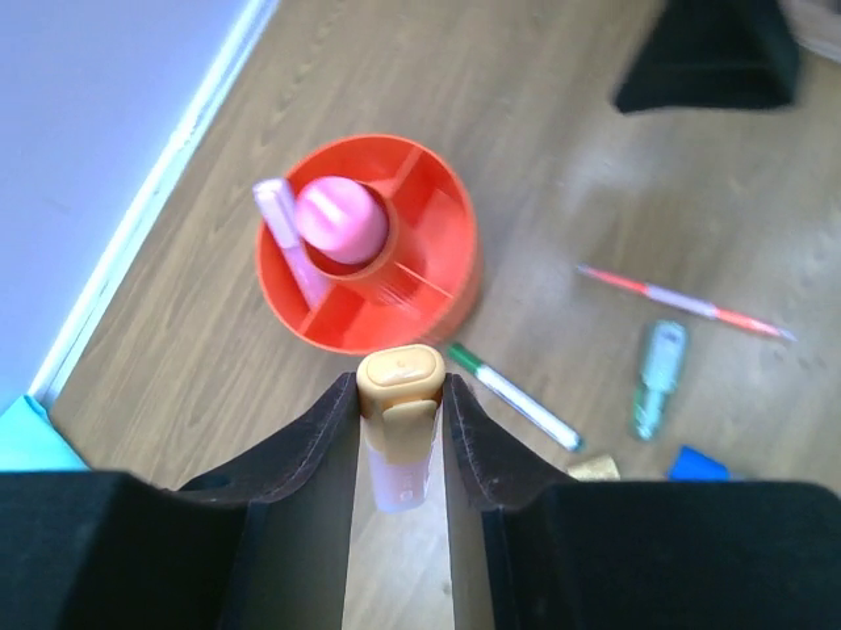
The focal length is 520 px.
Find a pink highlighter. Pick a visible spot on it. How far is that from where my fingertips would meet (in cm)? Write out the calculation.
Where the fingertips would meet: at (401, 386), depth ≈ 14.9 cm
Pink highlighter: at (339, 219), depth ≈ 27.5 cm
Forward = object depth - fingertip depth = 27.5 - 14.9 = 12.6 cm
Right of the fingertips ≈ -3.9 cm
Down from the fingertips ≈ -7.3 cm
Distance = √(forward² + right² + down²) = √(12.6² + (-3.9)² + (-7.3)²) = 15.1 cm
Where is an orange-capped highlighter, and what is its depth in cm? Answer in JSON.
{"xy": [398, 379], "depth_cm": 13.2}
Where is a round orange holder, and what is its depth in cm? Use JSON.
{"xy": [425, 295], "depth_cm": 37.7}
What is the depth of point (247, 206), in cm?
47.0
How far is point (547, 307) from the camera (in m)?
0.400
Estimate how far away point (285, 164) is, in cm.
46.7
